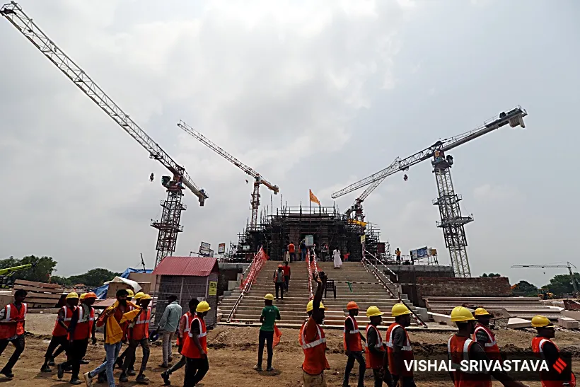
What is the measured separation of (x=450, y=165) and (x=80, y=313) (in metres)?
51.2

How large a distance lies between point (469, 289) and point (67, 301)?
21.0 meters

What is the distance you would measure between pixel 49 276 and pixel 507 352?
61.1 m

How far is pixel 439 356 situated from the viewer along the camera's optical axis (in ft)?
27.6

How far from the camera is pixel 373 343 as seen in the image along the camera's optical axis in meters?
5.02

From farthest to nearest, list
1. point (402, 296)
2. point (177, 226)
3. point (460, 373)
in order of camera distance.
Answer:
point (177, 226), point (402, 296), point (460, 373)

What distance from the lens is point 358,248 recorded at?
120 feet

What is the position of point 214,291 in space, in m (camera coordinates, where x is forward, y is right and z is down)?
(11.75, -2.80, 3.63)

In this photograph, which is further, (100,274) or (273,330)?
(100,274)

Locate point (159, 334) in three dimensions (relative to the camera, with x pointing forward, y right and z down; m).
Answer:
(10.17, -4.20, 4.53)

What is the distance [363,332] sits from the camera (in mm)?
11836

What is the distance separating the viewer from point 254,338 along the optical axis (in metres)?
10.5

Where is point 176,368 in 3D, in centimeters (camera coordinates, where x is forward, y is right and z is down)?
(582, -209, 322)

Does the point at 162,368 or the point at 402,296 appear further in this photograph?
the point at 402,296

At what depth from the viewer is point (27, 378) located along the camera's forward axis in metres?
6.11

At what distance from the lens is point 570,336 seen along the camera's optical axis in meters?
12.1

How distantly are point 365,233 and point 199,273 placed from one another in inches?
1177

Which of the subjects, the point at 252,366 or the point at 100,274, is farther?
the point at 100,274

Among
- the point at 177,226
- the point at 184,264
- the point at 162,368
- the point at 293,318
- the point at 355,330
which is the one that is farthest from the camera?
the point at 177,226

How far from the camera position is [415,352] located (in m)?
8.59

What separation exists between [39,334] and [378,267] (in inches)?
762

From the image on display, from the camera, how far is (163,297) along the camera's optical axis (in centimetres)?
1076

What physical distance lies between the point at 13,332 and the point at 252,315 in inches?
349
